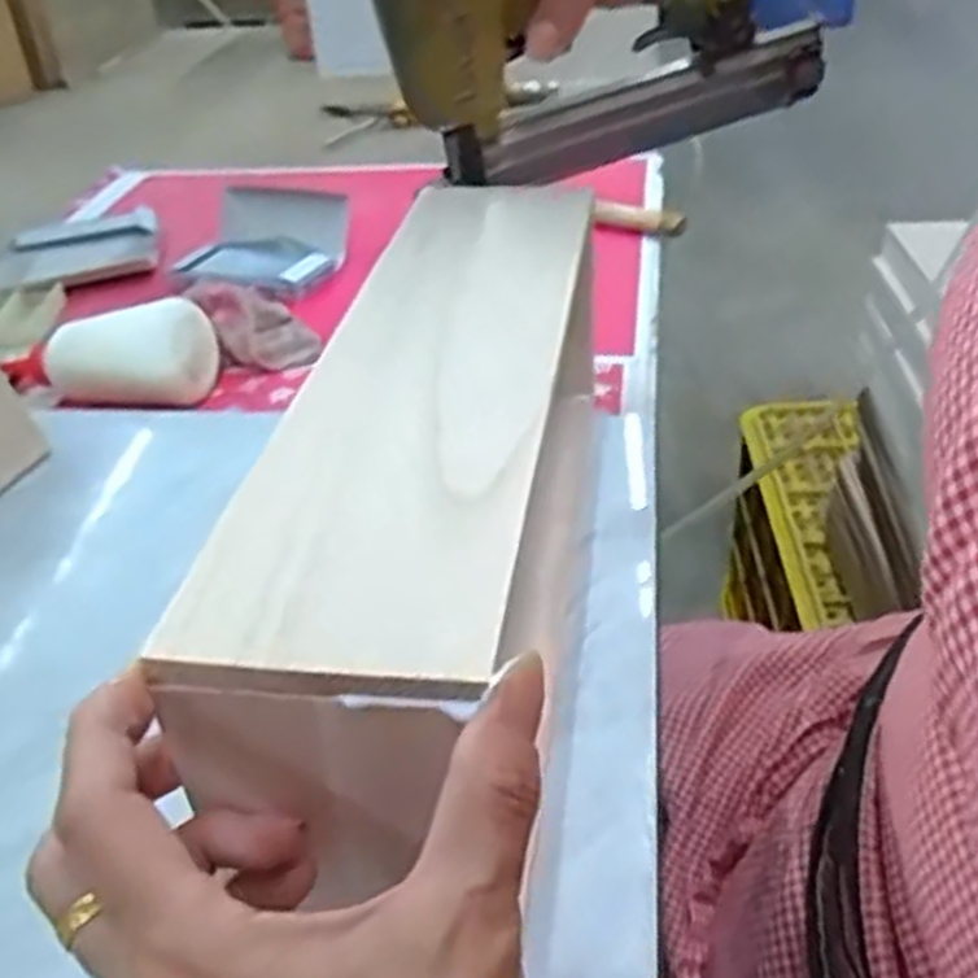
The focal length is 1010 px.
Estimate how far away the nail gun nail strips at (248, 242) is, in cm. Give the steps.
Opposite edges: (189, 253), (336, 270)
True span ≈ 11.7 cm
Apparent span = √((336 − 189)² + (270 − 253)²) = 148 px
Depth = focal length × true span ÷ apparent span = 1010 × 11.7 ÷ 148 = 79.8 cm
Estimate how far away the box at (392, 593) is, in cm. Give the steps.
Opposite edges: (585, 191), (204, 809)
True span ≈ 27.1 cm
Apparent span = √((585 − 204)² + (809 − 191)²) = 726 px
Depth = focal length × true span ÷ apparent span = 1010 × 27.1 ÷ 726 = 37.7 cm
